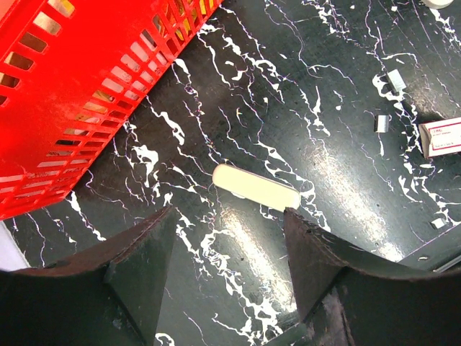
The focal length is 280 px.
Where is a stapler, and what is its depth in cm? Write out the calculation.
Location: (255, 187)
Endpoints: (212, 173), (299, 204)
Apparent size = sqrt((299 - 212)^2 + (204 - 173)^2) = 92 px
True size: about 10.5 cm
Distance from the camera = focal length * true size / apparent size = 280 * 10.5 / 92 = 32.0 cm
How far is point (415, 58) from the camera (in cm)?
33.7
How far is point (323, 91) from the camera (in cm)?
35.1
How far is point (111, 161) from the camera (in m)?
0.39
